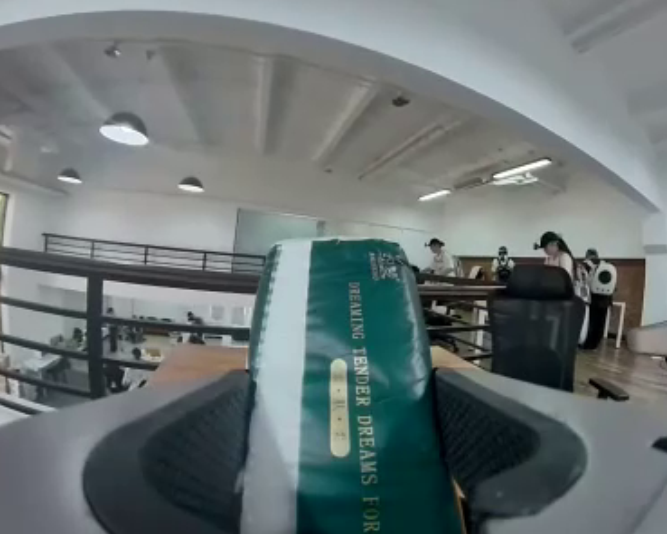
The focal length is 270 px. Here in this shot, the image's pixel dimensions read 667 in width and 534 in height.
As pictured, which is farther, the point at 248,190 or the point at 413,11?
the point at 248,190

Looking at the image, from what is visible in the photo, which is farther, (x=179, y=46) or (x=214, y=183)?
(x=214, y=183)

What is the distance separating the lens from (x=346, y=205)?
7065 mm

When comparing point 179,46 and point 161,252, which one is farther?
point 161,252

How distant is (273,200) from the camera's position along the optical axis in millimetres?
6567

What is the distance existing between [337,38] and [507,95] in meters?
1.18

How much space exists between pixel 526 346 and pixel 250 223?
6369 mm

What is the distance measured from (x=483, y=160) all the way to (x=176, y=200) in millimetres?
6866

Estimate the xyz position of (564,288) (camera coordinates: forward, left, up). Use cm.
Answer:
(110.9, -114.1, -13.1)

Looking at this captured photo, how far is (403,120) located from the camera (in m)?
4.22

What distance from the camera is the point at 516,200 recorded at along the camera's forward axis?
4985mm

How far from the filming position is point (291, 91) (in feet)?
12.62

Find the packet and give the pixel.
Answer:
[351, 431]

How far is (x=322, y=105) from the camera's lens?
13.836 ft

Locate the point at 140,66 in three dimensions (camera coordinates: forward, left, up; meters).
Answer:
(2.857, 2.841, 2.831)

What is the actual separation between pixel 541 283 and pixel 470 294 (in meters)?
0.37

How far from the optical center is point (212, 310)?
5.90 m

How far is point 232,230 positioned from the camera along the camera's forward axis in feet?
20.93
